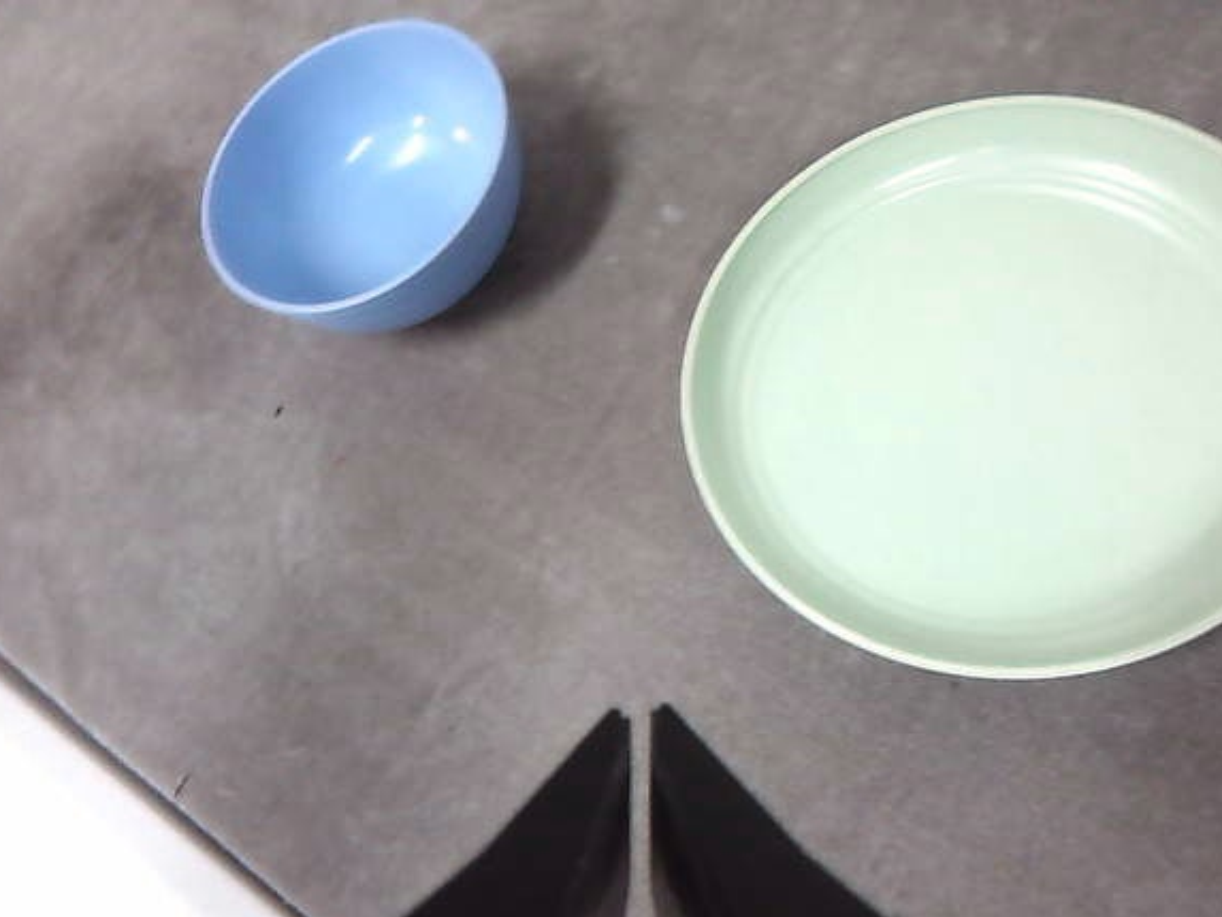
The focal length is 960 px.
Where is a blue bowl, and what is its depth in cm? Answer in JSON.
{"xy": [359, 201], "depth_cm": 43.5}
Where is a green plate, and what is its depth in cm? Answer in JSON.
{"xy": [990, 389], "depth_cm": 32.3}
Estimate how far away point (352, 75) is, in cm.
41.9
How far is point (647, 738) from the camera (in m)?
0.323
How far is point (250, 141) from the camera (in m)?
0.408
